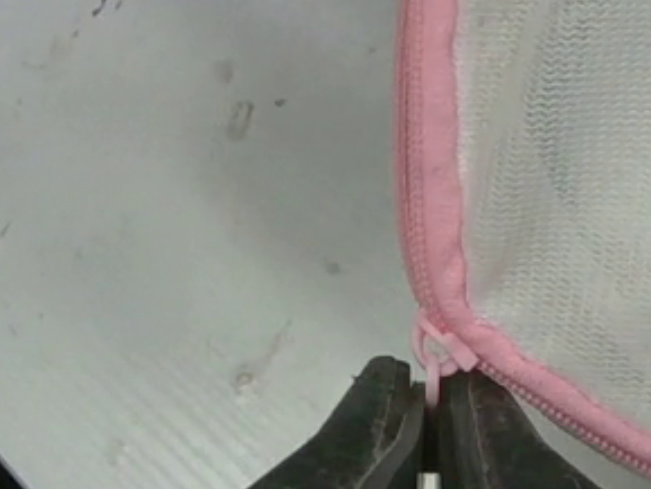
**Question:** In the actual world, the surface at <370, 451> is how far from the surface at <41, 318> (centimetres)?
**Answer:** 18.9

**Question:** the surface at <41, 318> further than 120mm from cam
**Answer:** yes

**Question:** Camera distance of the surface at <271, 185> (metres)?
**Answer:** 0.265

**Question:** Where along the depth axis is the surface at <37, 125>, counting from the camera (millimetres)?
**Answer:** 295

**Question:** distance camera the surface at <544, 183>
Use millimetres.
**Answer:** 144

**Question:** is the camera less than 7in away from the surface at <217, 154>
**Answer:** no

